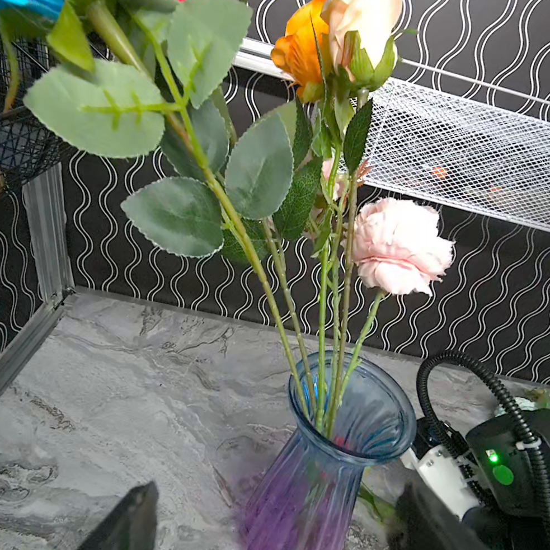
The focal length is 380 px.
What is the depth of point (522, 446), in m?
0.277
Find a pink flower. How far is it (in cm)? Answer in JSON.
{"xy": [404, 255], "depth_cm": 25.9}
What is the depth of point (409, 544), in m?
0.089
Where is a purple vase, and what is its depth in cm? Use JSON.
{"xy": [299, 507], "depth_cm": 31.5}
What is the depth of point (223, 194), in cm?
15.9
